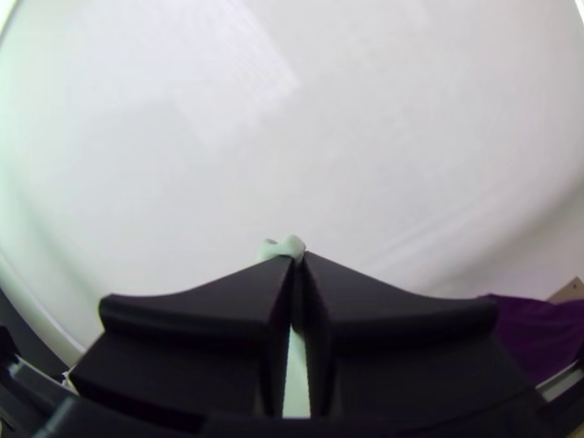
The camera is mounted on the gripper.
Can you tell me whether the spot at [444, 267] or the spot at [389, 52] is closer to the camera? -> The spot at [389, 52]
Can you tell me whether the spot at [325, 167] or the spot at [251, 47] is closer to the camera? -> The spot at [251, 47]
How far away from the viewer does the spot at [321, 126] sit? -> Approximately 36.6 cm
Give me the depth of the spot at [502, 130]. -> Approximately 33.1 cm
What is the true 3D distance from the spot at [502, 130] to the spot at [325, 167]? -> Approximately 29.6 cm
